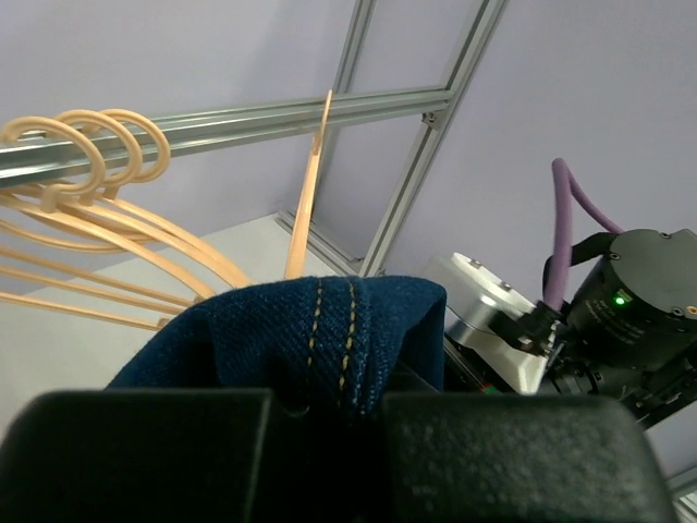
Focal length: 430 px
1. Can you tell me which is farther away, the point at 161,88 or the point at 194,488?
The point at 161,88
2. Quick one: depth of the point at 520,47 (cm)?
Approximately 67.7 centimeters
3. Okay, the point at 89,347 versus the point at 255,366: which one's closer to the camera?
The point at 255,366
